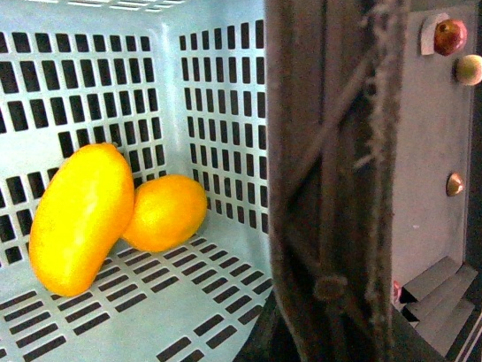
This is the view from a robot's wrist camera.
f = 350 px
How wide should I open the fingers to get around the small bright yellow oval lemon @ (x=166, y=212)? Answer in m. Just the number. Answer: 0.067
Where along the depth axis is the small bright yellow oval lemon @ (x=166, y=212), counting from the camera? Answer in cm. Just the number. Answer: 31.4
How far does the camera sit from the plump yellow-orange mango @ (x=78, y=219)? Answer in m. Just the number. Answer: 0.265
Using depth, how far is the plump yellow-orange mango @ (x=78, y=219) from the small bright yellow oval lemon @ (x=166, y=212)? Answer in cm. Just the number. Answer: 7.1
